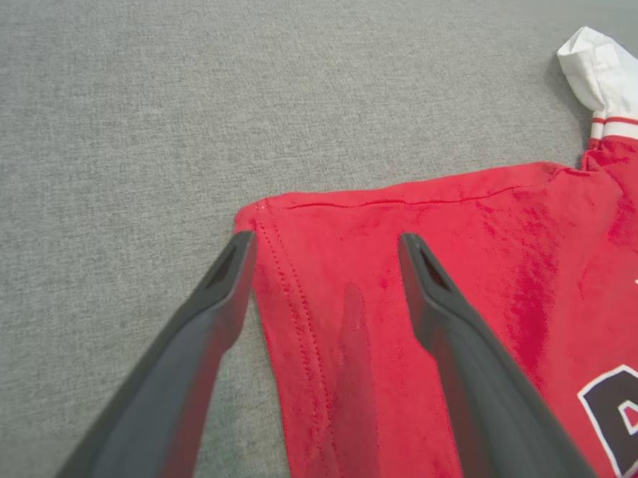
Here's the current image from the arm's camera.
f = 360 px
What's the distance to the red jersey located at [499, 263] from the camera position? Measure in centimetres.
18.3 centimetres.

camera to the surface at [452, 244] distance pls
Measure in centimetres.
The depth is 18.2 centimetres.

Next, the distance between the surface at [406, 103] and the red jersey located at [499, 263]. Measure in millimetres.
They're about 107 millimetres apart.

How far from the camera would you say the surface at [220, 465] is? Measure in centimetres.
About 12.4 centimetres from the camera.

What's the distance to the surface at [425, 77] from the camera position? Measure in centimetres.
About 22.7 centimetres.

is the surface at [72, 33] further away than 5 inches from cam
Yes.

